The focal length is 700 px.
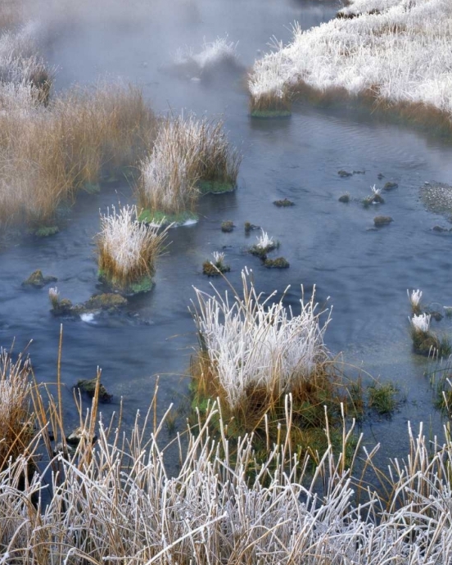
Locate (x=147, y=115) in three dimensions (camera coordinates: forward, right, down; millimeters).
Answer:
(12331, -1378, -2951)

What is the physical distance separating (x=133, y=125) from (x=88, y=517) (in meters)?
9.78

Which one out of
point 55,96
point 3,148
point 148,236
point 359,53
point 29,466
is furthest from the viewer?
point 359,53

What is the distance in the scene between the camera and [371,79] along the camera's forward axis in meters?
16.2

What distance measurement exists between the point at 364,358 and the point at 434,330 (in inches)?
36.6

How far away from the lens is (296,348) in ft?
17.2

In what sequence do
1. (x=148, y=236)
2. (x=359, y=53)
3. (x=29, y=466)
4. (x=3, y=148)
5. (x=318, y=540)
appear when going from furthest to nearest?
1. (x=359, y=53)
2. (x=3, y=148)
3. (x=148, y=236)
4. (x=29, y=466)
5. (x=318, y=540)

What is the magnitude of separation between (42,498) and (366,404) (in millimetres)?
2540

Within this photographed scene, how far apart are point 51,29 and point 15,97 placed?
578 inches

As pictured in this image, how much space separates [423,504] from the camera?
3521 millimetres

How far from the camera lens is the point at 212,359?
528 cm

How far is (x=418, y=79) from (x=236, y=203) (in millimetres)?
7570

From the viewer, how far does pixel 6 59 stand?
16.1 meters

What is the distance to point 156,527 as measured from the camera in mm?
2999

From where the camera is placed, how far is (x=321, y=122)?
15.1 m

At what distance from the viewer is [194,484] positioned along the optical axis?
335cm

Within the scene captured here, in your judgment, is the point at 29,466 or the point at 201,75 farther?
the point at 201,75

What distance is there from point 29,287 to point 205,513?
17.3 feet

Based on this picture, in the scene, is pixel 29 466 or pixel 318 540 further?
pixel 29 466

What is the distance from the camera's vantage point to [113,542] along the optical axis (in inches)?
116

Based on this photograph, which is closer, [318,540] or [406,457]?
[318,540]

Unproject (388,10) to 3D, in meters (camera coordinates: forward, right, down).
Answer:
(26.42, 6.14, -10.29)

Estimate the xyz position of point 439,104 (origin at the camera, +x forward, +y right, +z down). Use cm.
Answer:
(1435, 438, -365)
